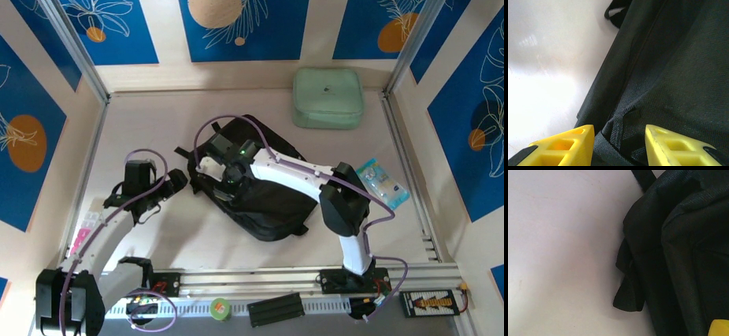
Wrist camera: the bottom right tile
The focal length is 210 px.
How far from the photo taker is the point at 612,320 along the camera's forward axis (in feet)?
0.62

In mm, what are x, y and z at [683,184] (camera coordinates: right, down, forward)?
(50, -53, 162)

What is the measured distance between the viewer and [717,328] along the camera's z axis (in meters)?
0.09

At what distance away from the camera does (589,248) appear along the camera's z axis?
181mm

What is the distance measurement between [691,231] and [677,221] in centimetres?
1.5

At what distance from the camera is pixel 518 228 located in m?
0.15

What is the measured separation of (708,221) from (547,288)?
0.437ft

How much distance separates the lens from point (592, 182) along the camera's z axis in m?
0.18

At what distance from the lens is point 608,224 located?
19.2 centimetres

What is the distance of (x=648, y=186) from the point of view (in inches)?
8.60

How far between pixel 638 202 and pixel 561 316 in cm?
11.6

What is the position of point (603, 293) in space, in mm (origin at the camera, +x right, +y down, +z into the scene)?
(-14, 37, 186)

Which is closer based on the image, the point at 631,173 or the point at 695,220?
the point at 695,220

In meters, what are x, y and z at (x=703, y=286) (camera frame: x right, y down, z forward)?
(0.068, 0.027, 0.168)

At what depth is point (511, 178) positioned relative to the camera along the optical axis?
0.15m

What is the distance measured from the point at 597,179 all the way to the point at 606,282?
0.10 metres

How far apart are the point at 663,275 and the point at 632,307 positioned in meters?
0.04

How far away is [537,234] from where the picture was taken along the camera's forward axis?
156mm

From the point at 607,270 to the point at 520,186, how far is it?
0.10 meters
